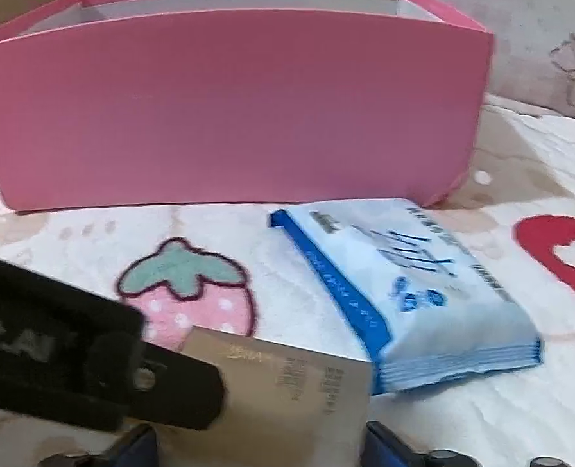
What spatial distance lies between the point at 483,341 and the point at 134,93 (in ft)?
0.650

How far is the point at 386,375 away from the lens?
0.529 feet

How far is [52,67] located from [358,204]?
0.174m

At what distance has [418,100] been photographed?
0.773ft

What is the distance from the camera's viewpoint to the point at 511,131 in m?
0.372

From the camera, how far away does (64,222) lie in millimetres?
260

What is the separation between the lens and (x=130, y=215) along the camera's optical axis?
0.264m

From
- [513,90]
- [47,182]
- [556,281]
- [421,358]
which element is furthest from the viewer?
[513,90]

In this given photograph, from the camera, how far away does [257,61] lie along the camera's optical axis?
8.80 inches

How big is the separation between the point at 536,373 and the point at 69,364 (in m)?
0.178

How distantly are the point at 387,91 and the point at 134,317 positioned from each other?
0.632 feet

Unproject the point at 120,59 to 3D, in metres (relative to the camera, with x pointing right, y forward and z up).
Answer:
(-0.080, 0.218, 0.090)

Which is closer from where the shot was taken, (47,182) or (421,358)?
(421,358)

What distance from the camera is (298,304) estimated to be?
8.13 inches

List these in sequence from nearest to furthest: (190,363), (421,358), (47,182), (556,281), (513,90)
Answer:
1. (190,363)
2. (421,358)
3. (556,281)
4. (47,182)
5. (513,90)

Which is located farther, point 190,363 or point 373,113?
point 373,113

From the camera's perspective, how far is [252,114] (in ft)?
0.790

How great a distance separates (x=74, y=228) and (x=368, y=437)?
208 millimetres

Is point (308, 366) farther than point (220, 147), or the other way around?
point (220, 147)

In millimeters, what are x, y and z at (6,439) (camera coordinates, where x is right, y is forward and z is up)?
(-103, 141, -72)

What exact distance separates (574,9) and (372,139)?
326mm

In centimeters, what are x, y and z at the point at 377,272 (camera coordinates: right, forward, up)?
(3.6, 18.7, -1.5)

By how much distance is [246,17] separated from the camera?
0.688ft
